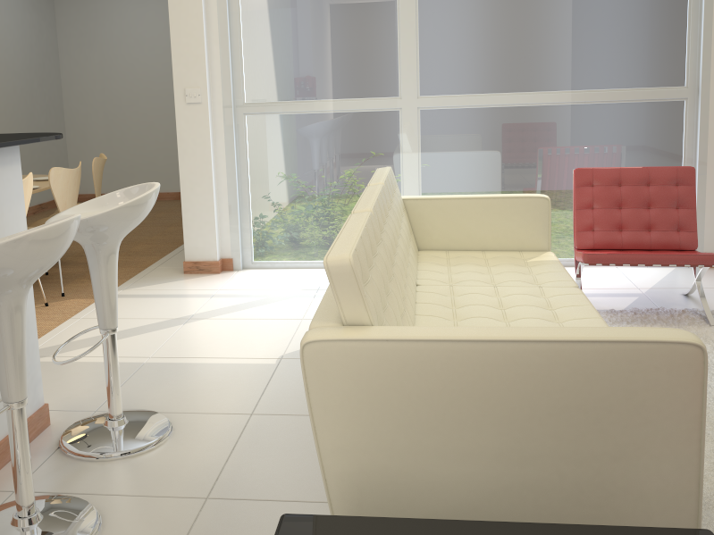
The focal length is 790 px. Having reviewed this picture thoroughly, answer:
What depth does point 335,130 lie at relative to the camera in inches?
229

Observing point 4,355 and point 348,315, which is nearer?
point 348,315

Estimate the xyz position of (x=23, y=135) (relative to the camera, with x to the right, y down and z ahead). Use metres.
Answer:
(-1.40, -0.55, 3.23)

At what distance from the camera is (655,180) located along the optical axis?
483 centimetres

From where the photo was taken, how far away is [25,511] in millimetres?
2457

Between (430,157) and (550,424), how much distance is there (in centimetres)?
401

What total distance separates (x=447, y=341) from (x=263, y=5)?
4.34m

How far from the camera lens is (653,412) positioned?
6.42ft

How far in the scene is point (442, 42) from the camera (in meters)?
5.62

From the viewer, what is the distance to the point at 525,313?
321 centimetres

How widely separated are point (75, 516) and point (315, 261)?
3.67m

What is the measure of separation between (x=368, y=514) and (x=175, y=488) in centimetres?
98

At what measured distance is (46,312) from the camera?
200 inches

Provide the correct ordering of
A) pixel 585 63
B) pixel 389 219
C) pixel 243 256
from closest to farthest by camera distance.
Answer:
pixel 389 219 → pixel 585 63 → pixel 243 256

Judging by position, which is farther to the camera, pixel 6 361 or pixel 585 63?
pixel 585 63

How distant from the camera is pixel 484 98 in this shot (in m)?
5.67

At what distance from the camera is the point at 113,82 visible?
9.94 meters

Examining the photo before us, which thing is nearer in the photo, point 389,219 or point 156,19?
point 389,219

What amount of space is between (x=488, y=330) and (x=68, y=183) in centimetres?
425

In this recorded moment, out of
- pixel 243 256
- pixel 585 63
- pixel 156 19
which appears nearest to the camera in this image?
pixel 585 63

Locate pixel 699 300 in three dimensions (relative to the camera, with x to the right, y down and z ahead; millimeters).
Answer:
(2073, 195, 4934)

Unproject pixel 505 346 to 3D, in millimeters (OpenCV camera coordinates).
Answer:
(358, 191, 1954)

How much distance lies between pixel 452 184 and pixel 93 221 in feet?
11.4
